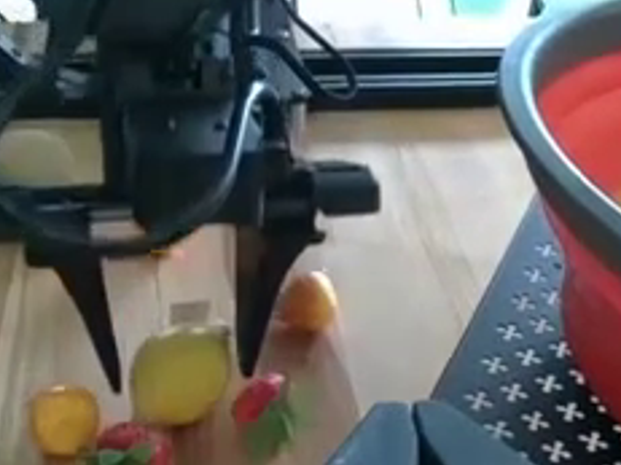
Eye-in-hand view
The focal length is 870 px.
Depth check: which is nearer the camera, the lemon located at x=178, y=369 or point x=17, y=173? lemon located at x=178, y=369
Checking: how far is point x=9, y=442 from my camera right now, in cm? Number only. 39.3
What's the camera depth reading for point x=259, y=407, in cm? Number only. 38.8
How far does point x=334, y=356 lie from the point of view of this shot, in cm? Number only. 44.7
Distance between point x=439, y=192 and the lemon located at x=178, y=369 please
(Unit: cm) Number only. 25.7
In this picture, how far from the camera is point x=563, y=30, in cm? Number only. 24.0
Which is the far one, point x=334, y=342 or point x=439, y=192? point x=439, y=192
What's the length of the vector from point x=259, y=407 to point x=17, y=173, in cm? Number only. 22.6
